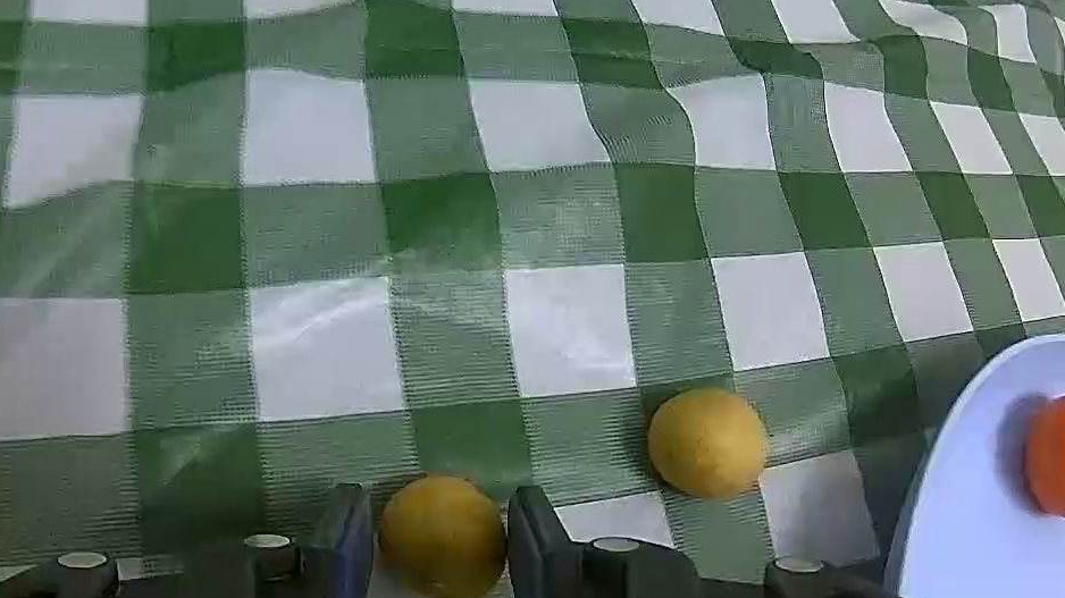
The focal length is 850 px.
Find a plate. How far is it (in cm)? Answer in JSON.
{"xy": [1048, 586], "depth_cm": 20.1}
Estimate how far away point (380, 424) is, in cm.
18.5
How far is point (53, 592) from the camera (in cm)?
8.5
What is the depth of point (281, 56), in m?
0.21
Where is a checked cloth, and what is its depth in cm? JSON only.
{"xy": [241, 27], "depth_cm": 21.7}
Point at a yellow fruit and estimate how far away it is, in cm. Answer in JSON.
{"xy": [707, 443], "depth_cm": 18.7}
